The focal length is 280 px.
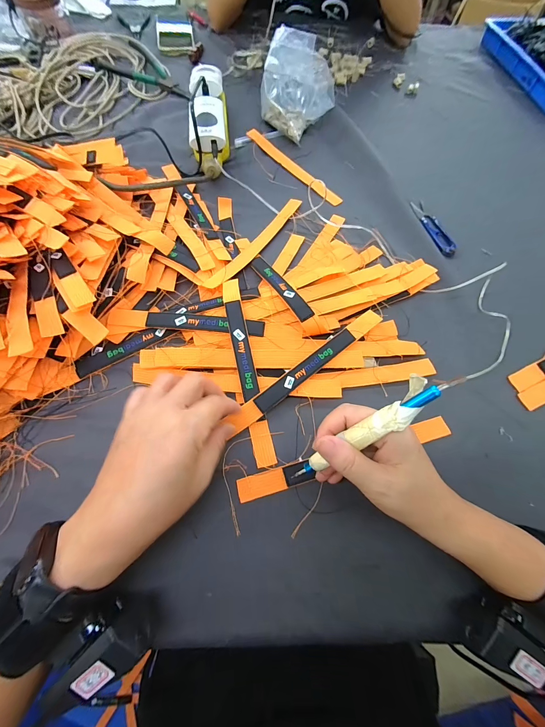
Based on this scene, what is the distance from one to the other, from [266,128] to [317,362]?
1.586 feet

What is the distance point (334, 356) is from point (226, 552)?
0.706 feet

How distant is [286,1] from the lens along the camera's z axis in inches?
25.36

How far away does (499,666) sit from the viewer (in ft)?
0.627

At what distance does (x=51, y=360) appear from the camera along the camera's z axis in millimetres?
281

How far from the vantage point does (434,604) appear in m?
0.228

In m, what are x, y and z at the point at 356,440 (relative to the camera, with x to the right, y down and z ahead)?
(0.065, 0.059, 0.214)

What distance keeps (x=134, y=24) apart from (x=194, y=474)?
987 mm

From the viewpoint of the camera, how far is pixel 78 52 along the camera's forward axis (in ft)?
1.774

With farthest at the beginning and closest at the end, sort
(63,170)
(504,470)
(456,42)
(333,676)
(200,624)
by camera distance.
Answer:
(456,42), (63,170), (333,676), (504,470), (200,624)

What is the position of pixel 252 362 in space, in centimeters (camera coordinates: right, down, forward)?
(-2.2, -0.1, 30.0)

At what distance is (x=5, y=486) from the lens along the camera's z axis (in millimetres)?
253

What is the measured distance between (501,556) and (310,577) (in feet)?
0.470

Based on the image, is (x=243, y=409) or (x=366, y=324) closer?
(x=243, y=409)

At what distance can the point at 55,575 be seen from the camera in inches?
6.52

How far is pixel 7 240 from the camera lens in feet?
0.887

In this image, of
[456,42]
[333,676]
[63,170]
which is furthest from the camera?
[456,42]

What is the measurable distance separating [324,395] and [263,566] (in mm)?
163

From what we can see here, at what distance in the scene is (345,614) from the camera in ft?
0.729

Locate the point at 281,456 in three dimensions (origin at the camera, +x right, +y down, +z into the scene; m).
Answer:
(0.009, 0.092, 0.275)

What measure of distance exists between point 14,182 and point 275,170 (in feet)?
1.164

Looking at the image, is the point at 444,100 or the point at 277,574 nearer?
the point at 277,574

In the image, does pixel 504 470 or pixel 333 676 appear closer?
pixel 504 470
